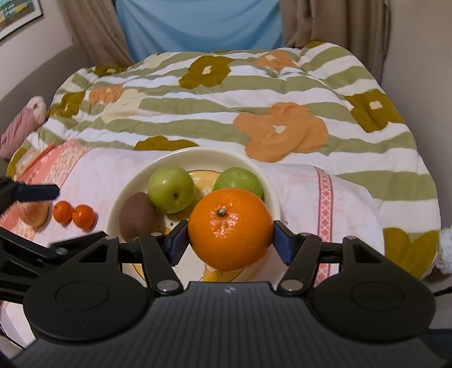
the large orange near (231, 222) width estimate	2.0 inches
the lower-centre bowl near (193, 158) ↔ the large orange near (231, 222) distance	6.8 inches
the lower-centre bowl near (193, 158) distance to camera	10.7 inches
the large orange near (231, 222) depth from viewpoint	4.4 inches
